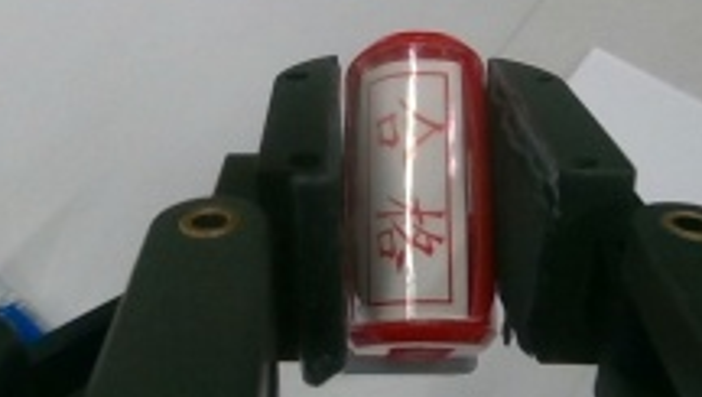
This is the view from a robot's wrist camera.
1. I'm trying to tell which is farther from the camera, the point at (599, 294) or the point at (456, 17).
The point at (456, 17).
2. Check which of the point at (625, 47) and the point at (573, 112) is farther from the camera.
The point at (625, 47).
3. Which of these is closer to the viewer: the point at (50, 203) or the point at (297, 248)?
The point at (297, 248).
4. The point at (1, 245) is less than 10 centimetres from camera, true? True or false?
False.
5. Find the distance between the point at (573, 112) and the point at (599, 294). Report lengths in cm.
2.5 centimetres.
6. what's the real distance the point at (625, 47) to the point at (50, 203)
Report lengths in cm.
24.3 centimetres.
7. Estimate how far the point at (297, 248) lies from the point at (1, 245) in the physical scene. Report lengths in cm.
21.2 centimetres.
